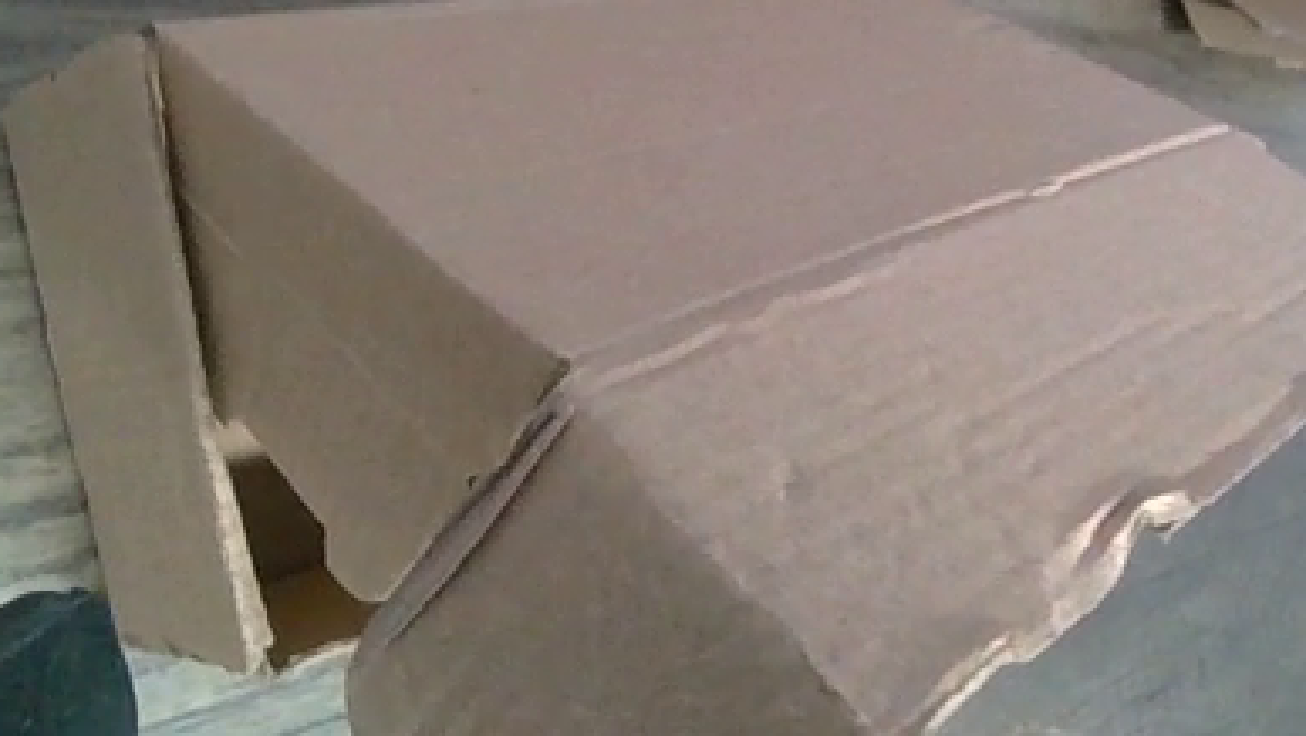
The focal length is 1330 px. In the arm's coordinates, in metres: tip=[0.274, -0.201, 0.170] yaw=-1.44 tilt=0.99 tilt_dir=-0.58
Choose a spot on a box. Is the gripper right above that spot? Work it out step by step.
Box: at (700, 362)
Spot straight below the gripper: (369, 625)
Offset right in the picture ≈ 0.027 m
Offset up in the picture ≈ 0.027 m
Picture right, in the arm's axes = (cos(yaw), sin(yaw)) = (cos(-1.44), sin(-1.44)) = (0.130, -0.991)
Picture up, in the arm's axes = (-sin(yaw), cos(yaw)) = (0.991, 0.130)
Move = offset right × picture right + offset up × picture up = 0.027 × (0.130, -0.991) + 0.027 × (0.991, 0.130) = (0.030, -0.023) m
New position = tip + move = (0.274, -0.201) + (0.030, -0.023) = (0.304, -0.224) m
Length of the move = √(0.030² + (-0.023)²) = 0.038 m
Lined up (within 0.02 m)? 0.038 ≥ 0.02, so no
